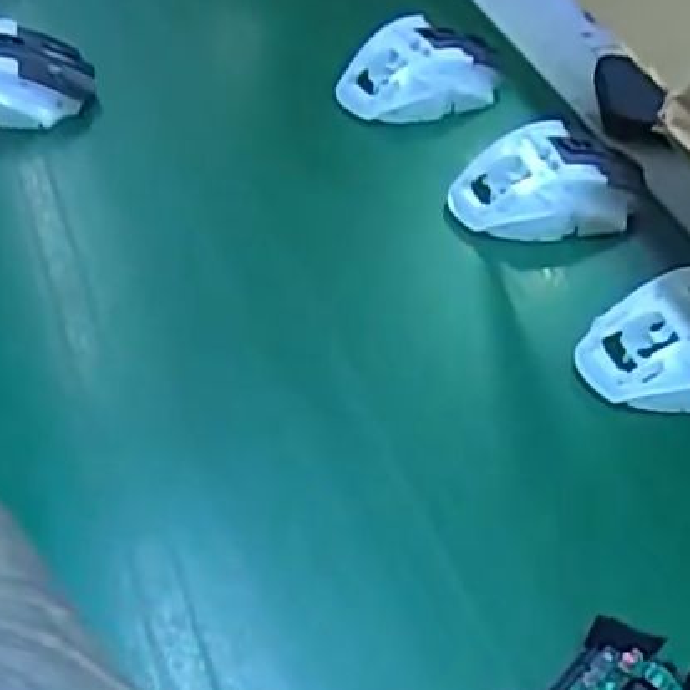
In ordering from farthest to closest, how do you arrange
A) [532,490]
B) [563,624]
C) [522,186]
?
1. [522,186]
2. [532,490]
3. [563,624]

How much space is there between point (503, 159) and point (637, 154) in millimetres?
98

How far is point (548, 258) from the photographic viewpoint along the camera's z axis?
551mm

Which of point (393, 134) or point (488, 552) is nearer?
point (488, 552)

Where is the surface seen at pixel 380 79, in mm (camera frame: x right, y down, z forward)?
(21, -162, 606)

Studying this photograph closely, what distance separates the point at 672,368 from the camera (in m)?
0.460

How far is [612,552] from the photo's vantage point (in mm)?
399

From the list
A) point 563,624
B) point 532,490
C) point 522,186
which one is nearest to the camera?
point 563,624

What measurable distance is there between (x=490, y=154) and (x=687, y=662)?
0.959 ft

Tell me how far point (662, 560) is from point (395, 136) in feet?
1.032

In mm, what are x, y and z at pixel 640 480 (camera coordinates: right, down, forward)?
(129, 59, 427)

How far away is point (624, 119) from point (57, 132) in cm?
34.7

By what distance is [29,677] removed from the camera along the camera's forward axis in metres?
0.213

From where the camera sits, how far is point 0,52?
55.4cm

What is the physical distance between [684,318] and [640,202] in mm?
120

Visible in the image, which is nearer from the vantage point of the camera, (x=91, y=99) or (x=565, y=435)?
(x=565, y=435)

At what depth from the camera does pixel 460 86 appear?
60.8cm

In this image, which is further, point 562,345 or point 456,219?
point 456,219

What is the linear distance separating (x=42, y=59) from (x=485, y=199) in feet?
0.876

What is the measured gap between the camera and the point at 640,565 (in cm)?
39.2

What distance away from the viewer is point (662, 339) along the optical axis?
0.472 meters

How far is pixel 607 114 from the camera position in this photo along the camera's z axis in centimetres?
63.8

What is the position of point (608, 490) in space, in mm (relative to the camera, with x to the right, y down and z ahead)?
(115, 63, 426)
